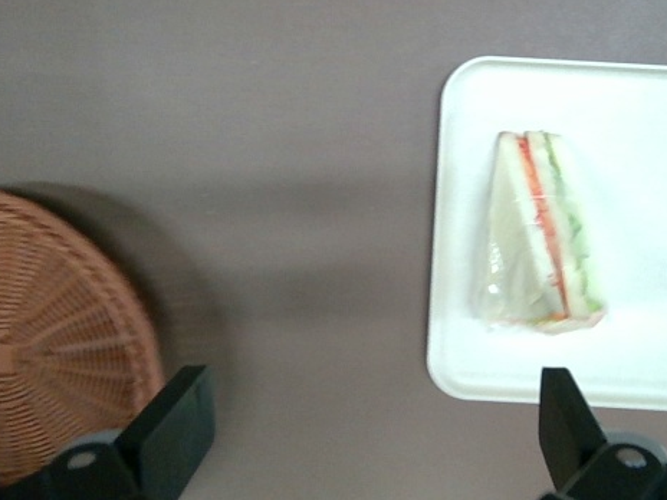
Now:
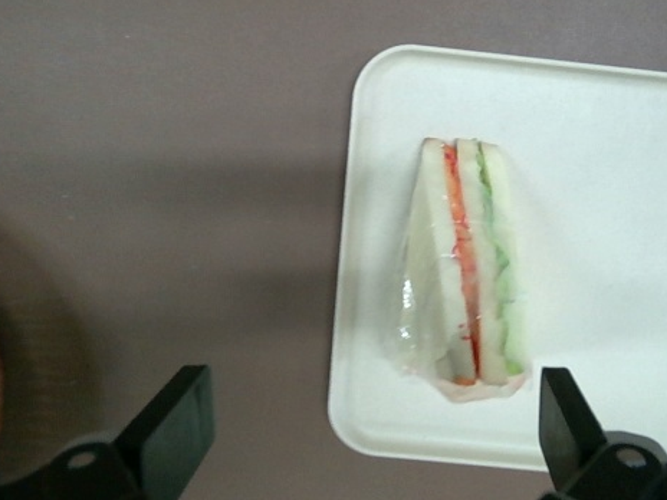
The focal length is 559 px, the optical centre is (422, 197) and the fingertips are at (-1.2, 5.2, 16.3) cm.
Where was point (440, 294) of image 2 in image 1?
[530, 253]
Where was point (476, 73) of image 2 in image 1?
[541, 77]
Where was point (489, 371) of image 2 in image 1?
[575, 309]
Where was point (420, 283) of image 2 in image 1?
[508, 248]
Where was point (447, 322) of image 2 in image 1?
[538, 273]
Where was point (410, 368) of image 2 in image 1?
[498, 322]
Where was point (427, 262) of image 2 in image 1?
[514, 230]
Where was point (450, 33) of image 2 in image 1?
[518, 45]
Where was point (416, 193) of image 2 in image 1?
[496, 177]
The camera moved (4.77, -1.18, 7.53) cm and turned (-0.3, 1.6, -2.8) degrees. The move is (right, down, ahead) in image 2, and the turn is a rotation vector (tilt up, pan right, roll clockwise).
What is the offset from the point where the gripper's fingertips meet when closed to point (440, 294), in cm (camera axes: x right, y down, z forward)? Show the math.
Same point in image 1: (530, 253)
Lens distortion: small
Without the rotation = (530, 253) rotated by (0.3, -1.6, 2.8) degrees = (511, 255)
Shift in x = 511 - 440 = 71 px
Pixels from centre = 511 - 422 = 89 px
Depth = (focal length * move right - pixels from centre * move ahead) / shift = (559 * 4.77 - 89 * 7.53) / 71 = (2666.43 - 670.17) / 71 = 1996.26 / 71 = 28.1 cm
Right of the camera = (x - centre x) * depth / focal length = (440 - 422) * 28.1 / 559 = 0.9 cm
Down from the camera = (y - centre y) * depth / focal length = (294 - 197) * 28.1 / 559 = 4.9 cm
From the fingertips = (right, down, depth) - fingertips = (0.9, 4.9, 28.1) - (-1.2, 5.2, 16.3) = (2.1, -0.3, 11.8) cm
Between the fingers? no
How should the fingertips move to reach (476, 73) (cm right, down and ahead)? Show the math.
Same point in image 1: (541, 77)
Lens distortion: small
Without the rotation = (541, 77) rotated by (0.3, -1.6, 2.8) degrees = (531, 80)
Shift in x = 531 - 476 = 55 px
Pixels from centre = 531 - 422 = 109 px
Depth = (focal length * move right - pixels from centre * move ahead) / shift = (559 * 4.77 - 109 * 7.53) / 55 = (2666.43 - 820.77) / 55 = 1845.66 / 55 = 33.6 cm
Right of the camera = (x - centre x) * depth / focal length = (476 - 422) * 33.6 / 559 = 3.2 cm
Down from the camera = (y - centre y) * depth / focal length = (73 - 197) * 33.6 / 559 = -7.5 cm
From the fingertips = (right, down, depth) - fingertips = (3.2, -7.5, 33.6) - (-1.2, 5.2, 16.3) = (4.4, -12.7, 17.3) cm
Between the fingers? no
